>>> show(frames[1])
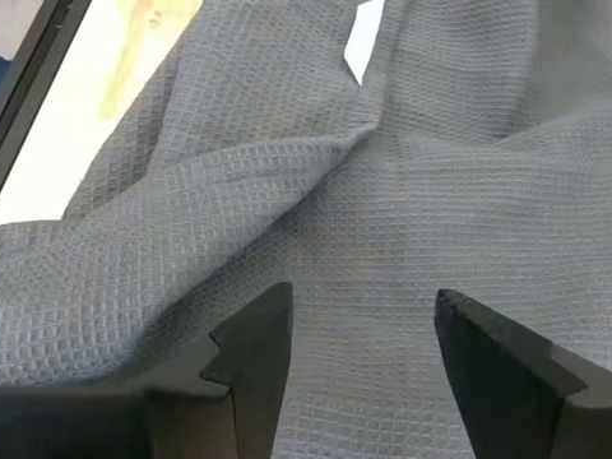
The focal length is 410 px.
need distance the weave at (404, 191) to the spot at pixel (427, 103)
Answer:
about 60 mm
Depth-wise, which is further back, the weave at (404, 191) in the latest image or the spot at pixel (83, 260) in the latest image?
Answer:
the weave at (404, 191) in the latest image
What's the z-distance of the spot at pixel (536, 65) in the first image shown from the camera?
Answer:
about 229 mm
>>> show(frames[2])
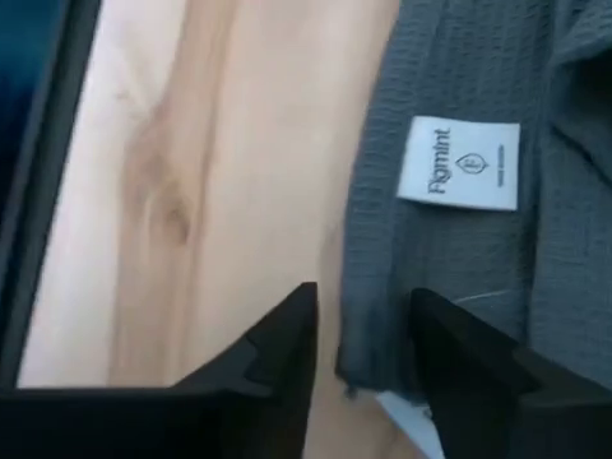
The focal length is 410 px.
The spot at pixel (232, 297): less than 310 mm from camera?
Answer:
yes
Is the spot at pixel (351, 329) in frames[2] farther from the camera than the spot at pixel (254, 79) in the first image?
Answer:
no
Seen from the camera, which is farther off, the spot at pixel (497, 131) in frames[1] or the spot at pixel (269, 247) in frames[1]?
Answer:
the spot at pixel (497, 131) in frames[1]
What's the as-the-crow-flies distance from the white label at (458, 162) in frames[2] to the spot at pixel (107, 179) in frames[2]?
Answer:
about 116 mm
